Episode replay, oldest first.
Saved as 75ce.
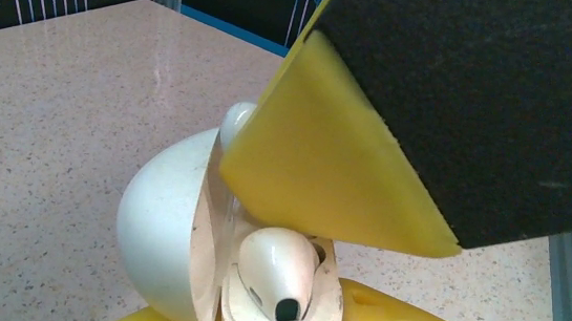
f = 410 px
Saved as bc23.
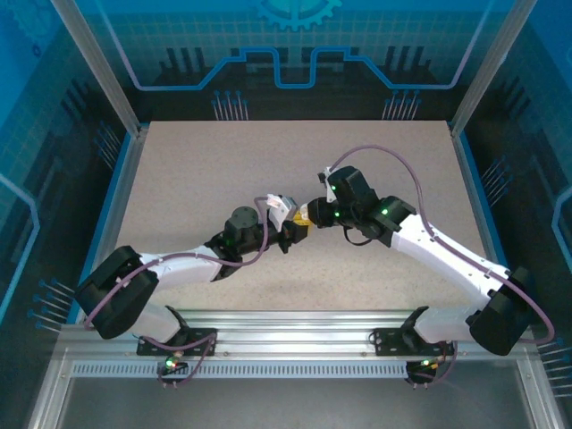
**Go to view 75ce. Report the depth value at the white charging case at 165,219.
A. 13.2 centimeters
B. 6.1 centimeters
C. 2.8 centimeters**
B. 6.1 centimeters

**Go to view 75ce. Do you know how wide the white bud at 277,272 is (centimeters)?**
1.3 centimeters.

